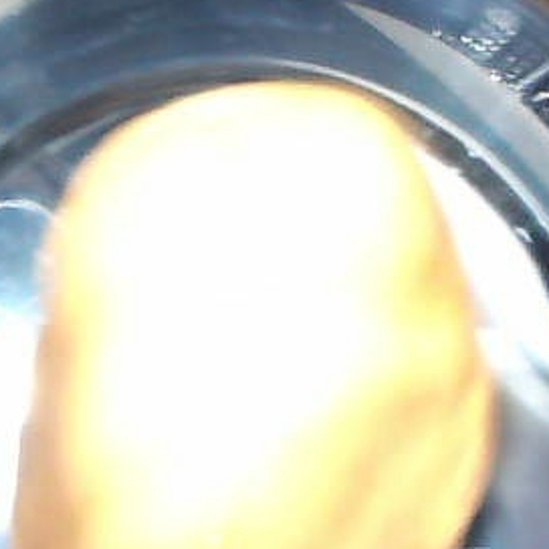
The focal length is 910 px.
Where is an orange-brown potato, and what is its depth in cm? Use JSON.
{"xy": [257, 362], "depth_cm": 9.8}
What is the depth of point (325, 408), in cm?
9.6
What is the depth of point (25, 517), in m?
0.104
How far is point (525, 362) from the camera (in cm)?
12.0
